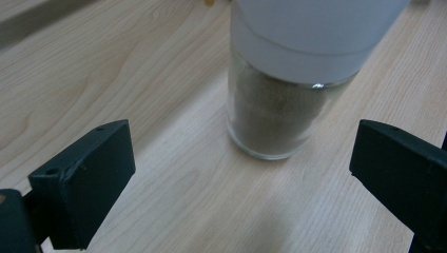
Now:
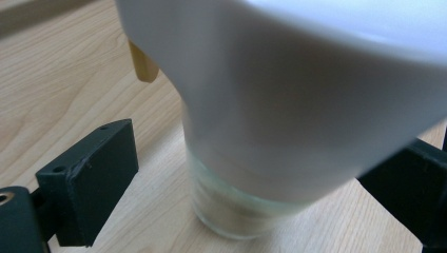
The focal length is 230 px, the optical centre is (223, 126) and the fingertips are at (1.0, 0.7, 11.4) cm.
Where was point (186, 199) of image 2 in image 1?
[224, 135]
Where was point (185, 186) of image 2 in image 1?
[222, 125]
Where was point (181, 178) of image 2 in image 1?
[218, 119]
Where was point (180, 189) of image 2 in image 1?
[219, 127]
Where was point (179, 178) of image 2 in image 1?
[216, 119]
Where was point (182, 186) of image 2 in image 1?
[221, 125]
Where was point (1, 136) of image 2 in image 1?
[73, 93]
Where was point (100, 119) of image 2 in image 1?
[146, 78]
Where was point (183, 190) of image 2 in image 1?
[222, 128]
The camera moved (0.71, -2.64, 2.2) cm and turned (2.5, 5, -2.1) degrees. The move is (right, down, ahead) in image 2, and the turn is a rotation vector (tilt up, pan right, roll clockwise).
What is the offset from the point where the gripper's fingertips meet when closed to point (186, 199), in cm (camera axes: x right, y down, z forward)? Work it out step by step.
In image 1: (224, 135)
Lens distortion: small
Corrected for the turn = (224, 135) rotated by (-2.5, -5, 2.1) degrees = (203, 145)
Shift in y = 145 - 199 = -54 px
Pixels from centre = 145 - 126 = 19 px
Depth = (focal length * move down - pixels from centre * move ahead) / shift = (230 * (-2.64) - 19 * 2.2) / (-54) = (-607.2 - 41.8) / (-54) = -649 / (-54) = 12.0 cm
Right of the camera = (x - centre x) * depth / focal length = (186 - 223) * 12.0 / 230 = -1.9 cm
Down from the camera = (y - centre y) * depth / focal length = (199 - 126) * 12.0 / 230 = 3.8 cm
Offset = (right, down, depth) - fingertips = (-1.9, 3.8, 12.0) - (1.0, 0.7, 11.4) = (-2.9, 3.1, 0.6) cm
Would the fingertips close on that exact spot? no
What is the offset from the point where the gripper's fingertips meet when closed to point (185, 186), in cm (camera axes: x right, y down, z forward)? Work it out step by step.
In image 1: (222, 125)
Lens distortion: small
Corrected for the turn = (222, 125) rotated by (-2.5, -5, 2.1) degrees = (202, 135)
Shift in y = 135 - 186 = -51 px
Pixels from centre = 135 - 126 = 9 px
Depth = (focal length * move down - pixels from centre * move ahead) / shift = (230 * (-2.64) - 9 * 2.2) / (-51) = (-607.2 - 19.8) / (-51) = -627 / (-51) = 12.3 cm
Right of the camera = (x - centre x) * depth / focal length = (185 - 223) * 12.3 / 230 = -2.0 cm
Down from the camera = (y - centre y) * depth / focal length = (186 - 126) * 12.3 / 230 = 3.2 cm
Offset = (right, down, depth) - fingertips = (-2.0, 3.2, 12.3) - (1.0, 0.7, 11.4) = (-3.0, 2.5, 0.9) cm
Would the fingertips close on that exact spot? no
